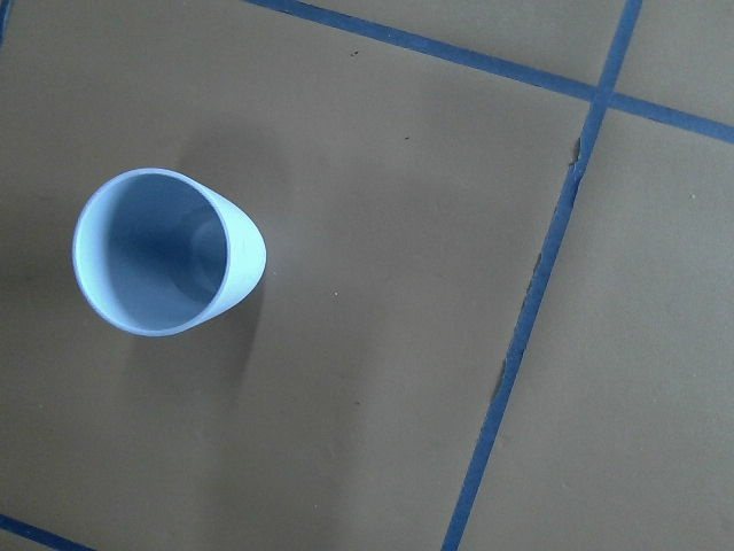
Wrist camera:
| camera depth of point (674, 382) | 334 millimeters |
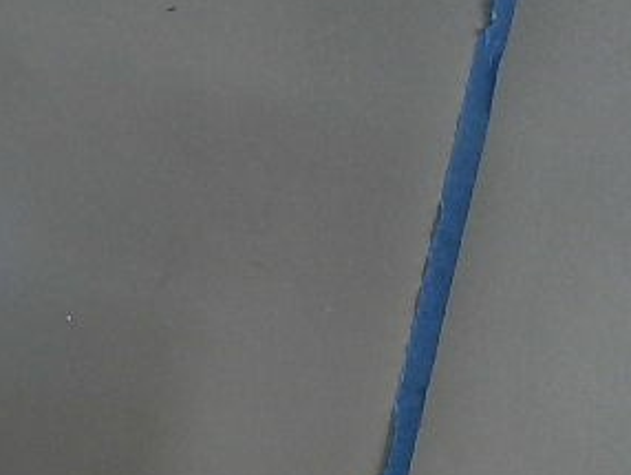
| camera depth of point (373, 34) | 357 millimeters |
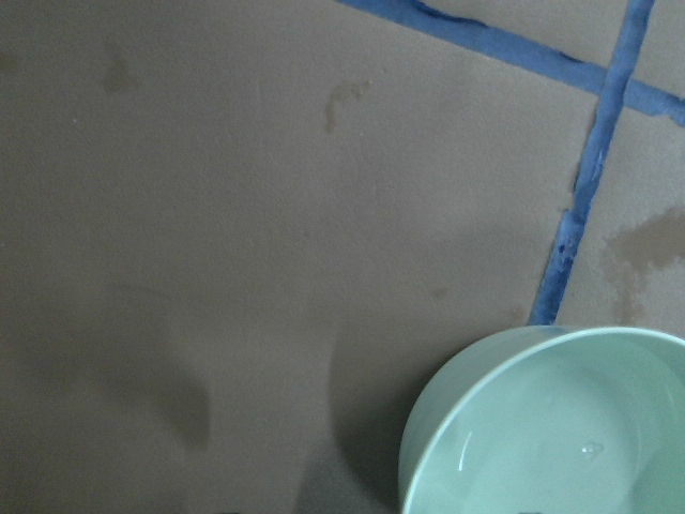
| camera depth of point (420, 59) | 165 millimeters |
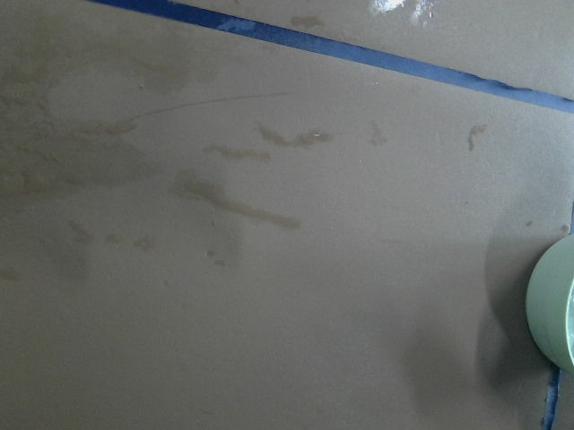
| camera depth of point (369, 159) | 263 millimeters |
